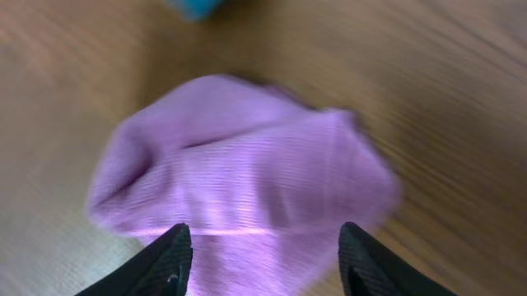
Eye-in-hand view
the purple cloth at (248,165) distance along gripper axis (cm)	7.1
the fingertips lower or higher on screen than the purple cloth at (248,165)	lower
